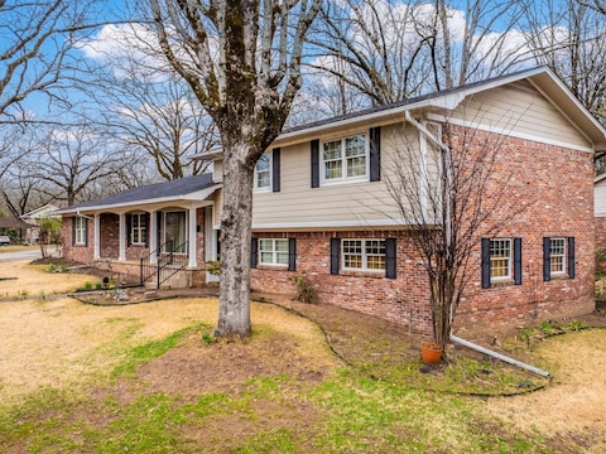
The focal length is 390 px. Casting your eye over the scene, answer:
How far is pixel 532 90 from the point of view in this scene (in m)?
10.5

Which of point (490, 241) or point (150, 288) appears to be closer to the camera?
point (490, 241)

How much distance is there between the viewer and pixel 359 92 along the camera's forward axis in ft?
78.2

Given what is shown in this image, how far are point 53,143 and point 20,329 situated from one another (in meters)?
23.5

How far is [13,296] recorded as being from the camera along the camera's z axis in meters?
13.0

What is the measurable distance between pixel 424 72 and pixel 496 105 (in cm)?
1396

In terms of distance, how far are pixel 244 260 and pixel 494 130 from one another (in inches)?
276

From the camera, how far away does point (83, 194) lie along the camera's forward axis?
2109 inches

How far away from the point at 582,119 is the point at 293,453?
39.8 feet

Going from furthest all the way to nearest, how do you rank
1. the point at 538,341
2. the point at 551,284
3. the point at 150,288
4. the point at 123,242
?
the point at 123,242
the point at 150,288
the point at 551,284
the point at 538,341

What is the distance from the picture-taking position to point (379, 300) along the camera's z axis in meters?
9.61

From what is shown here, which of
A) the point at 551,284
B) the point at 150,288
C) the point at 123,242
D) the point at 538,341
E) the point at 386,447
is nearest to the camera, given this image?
the point at 386,447

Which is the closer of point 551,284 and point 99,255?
point 551,284

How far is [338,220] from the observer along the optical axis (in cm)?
996

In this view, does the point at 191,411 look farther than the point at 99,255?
No

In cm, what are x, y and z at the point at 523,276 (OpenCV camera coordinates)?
(580, 131, 1002)

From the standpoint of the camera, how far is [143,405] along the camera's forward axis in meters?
5.47

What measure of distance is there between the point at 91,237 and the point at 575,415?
73.9ft

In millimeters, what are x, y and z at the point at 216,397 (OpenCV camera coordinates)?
(-1201, 2399, 5617)

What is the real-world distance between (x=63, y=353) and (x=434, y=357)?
266 inches

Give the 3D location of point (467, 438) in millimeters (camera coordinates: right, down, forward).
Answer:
(2034, 2605, 4741)

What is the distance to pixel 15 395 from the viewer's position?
5916mm

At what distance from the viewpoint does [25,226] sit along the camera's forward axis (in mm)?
53103
